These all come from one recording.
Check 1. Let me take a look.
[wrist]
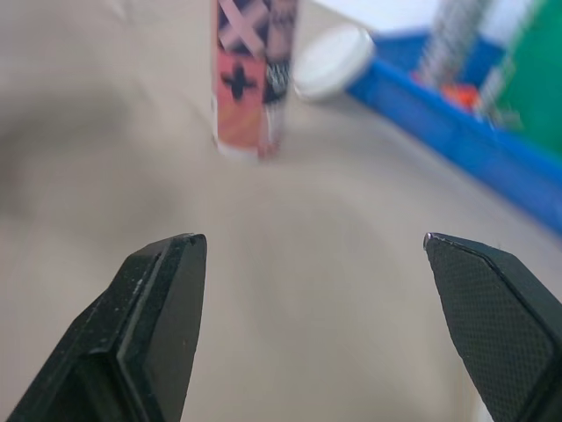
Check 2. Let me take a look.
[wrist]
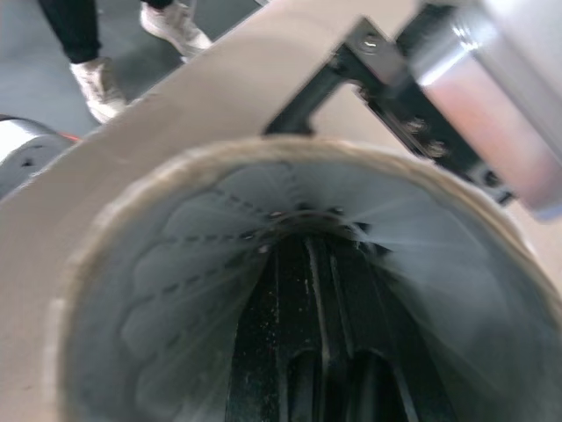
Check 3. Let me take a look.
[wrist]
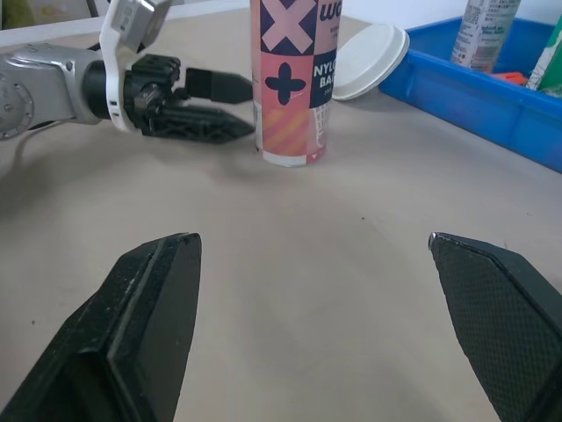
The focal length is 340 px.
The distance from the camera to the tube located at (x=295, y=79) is 0.257 m.
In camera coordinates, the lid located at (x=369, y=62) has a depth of 0.376 m.
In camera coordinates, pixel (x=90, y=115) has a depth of 0.290 m.
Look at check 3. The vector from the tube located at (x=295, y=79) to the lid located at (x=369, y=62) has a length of 0.158 m.
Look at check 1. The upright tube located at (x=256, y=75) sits 0.271 m from the camera.
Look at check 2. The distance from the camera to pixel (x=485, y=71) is 0.069 m.
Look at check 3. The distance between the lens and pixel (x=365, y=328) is 0.182 m.
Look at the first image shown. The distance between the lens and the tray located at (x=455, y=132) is 0.333 m.
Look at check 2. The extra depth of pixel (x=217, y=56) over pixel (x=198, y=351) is 0.155 m.
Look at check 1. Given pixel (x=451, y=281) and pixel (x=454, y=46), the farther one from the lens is pixel (x=454, y=46).
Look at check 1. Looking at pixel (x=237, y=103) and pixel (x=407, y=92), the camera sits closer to pixel (x=237, y=103).
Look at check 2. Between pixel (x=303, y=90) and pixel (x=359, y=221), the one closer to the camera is pixel (x=359, y=221).
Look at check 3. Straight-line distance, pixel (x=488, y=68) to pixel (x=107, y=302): 0.511 m.
